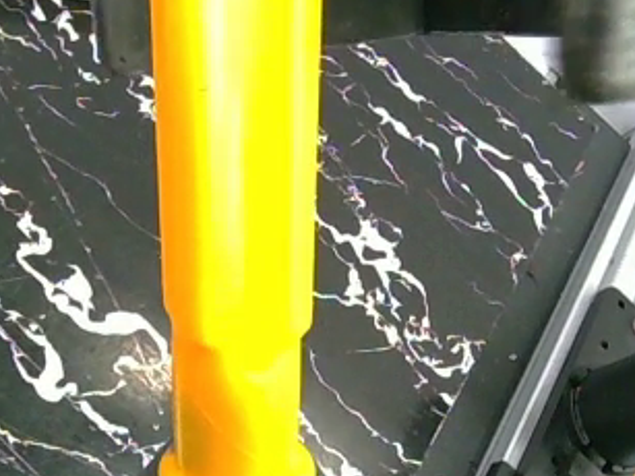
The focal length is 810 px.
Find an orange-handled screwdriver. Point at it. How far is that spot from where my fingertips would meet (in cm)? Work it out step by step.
Where the fingertips would meet: at (236, 449), depth ≈ 14.9 cm
Orange-handled screwdriver: at (236, 172), depth ≈ 7.7 cm
Forward = object depth − fingertip depth = 7.7 − 14.9 = -7.2 cm
Right of the fingertips ≈ 0.1 cm
Down from the fingertips ≈ -3.6 cm
Straight-line distance = √(forward² + right² + down²) = √((-7.2)² + 0.1² + (-3.6)²) = 8.1 cm
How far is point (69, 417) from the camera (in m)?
0.370
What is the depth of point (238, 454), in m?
0.092
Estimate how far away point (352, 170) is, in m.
0.496
